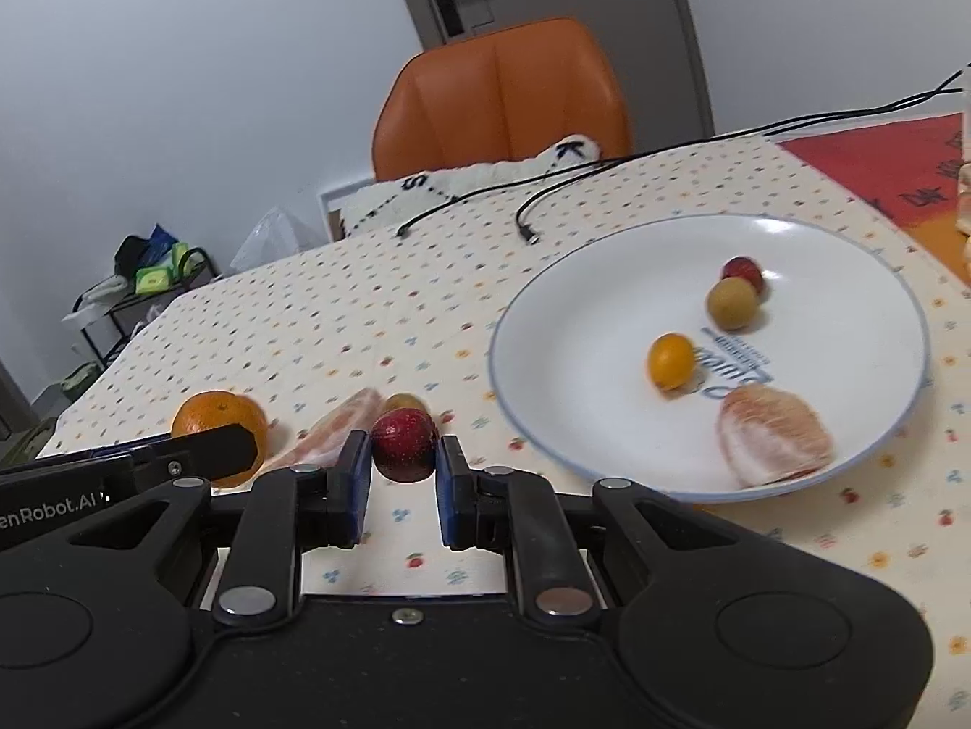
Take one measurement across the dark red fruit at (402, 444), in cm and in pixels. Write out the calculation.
Physical size ≈ 1.9 cm
Edge pixels: (402, 408), (402, 482)
Apparent size = 482 - 408 = 74 px
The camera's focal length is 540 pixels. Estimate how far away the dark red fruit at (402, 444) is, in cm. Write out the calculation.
Depth = focal length · physical size / apparent size = 540 · 1.9 / 74 = 13.9 cm
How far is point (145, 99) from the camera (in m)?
1.681
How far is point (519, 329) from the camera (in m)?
0.263
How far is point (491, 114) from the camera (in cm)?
91.2
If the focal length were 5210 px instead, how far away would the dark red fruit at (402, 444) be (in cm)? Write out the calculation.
Depth = focal length · physical size / apparent size = 5210 · 1.9 / 74 = 133.8 cm
